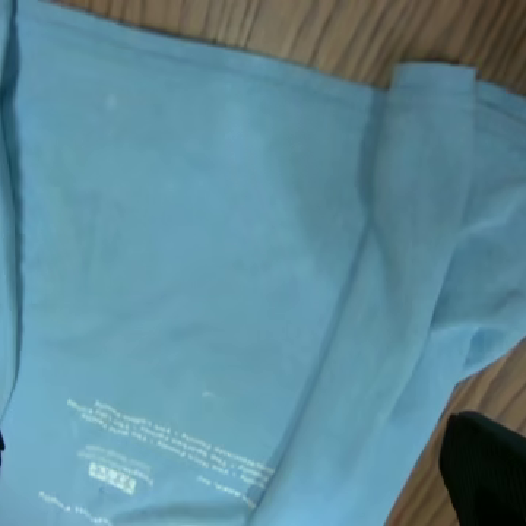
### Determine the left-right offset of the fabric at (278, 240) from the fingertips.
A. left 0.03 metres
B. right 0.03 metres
B.

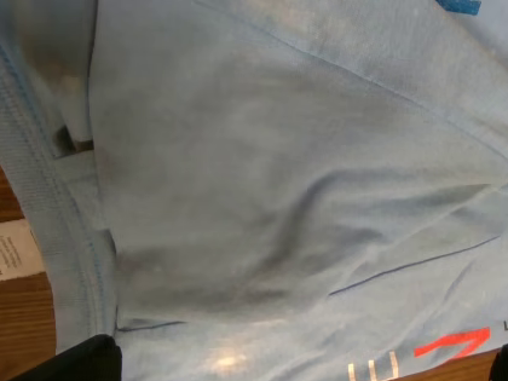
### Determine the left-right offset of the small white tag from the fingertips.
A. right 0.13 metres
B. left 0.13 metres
B.

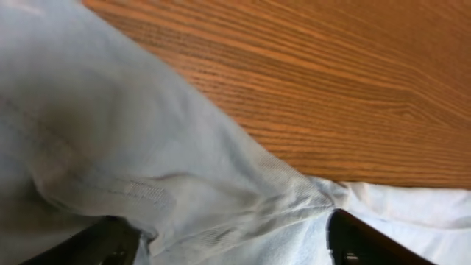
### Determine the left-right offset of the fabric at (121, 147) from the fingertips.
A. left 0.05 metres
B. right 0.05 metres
A.

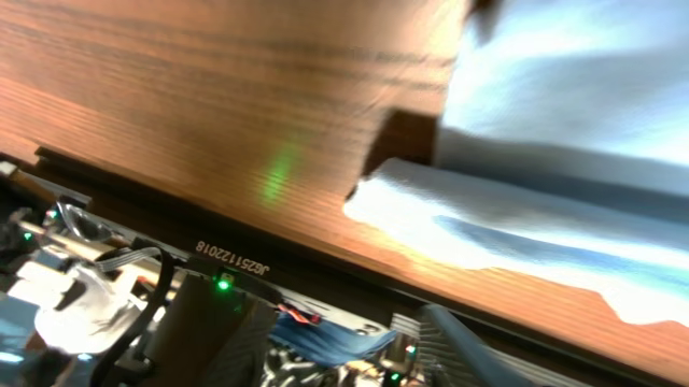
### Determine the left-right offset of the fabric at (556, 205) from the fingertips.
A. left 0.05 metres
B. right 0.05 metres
B.

